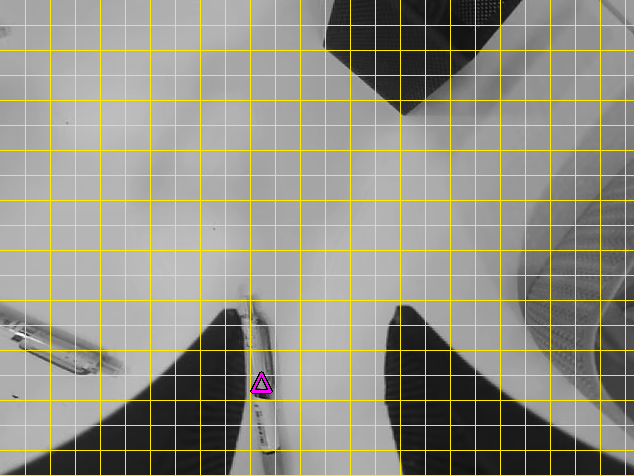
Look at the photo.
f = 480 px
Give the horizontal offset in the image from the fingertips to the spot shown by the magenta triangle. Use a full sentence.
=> The lateral offset of the spot shown by the magenta triangle from the gripper fingertips is 1.2 inches left.
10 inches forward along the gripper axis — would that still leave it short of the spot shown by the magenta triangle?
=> Nope
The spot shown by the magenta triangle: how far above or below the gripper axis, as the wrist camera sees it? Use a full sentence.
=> The gripper's vertical error to the spot shown by the magenta triangle, expressed in its own frame, is 5.8 inches down.
